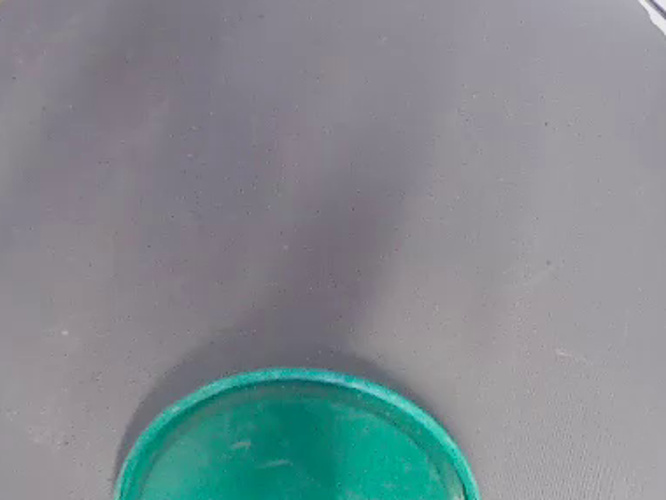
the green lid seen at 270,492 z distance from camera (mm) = 96
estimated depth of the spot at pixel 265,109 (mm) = 117
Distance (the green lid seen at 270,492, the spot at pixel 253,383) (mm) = 24
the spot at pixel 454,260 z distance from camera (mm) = 112
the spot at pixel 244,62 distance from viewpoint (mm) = 121
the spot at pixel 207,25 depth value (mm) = 123
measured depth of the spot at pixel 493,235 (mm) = 115
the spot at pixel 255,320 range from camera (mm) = 106
